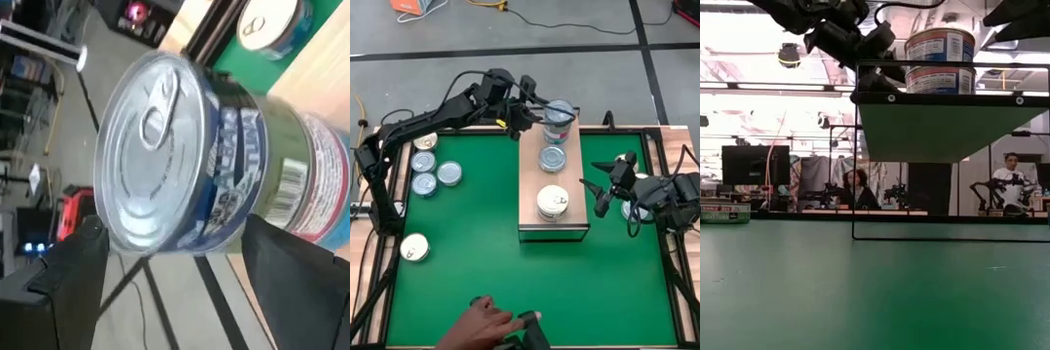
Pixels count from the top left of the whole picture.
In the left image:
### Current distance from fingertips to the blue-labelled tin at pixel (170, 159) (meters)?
approx. 0.03 m

